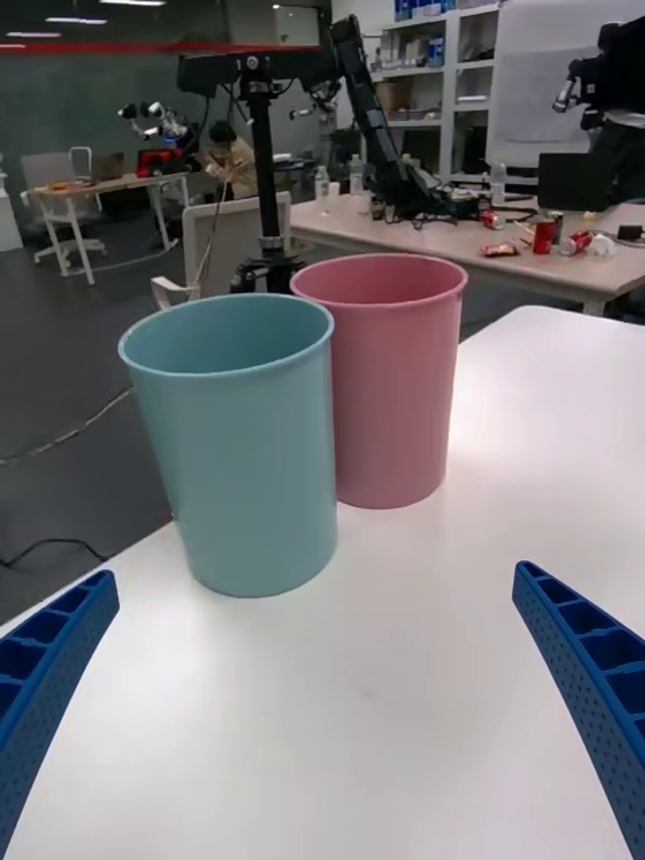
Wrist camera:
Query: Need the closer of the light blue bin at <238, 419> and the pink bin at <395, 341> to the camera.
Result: the light blue bin
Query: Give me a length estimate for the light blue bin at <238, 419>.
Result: ~264 millimetres
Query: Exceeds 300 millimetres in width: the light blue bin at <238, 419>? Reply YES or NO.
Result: NO
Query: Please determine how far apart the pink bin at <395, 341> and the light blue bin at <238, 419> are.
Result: ~161 millimetres
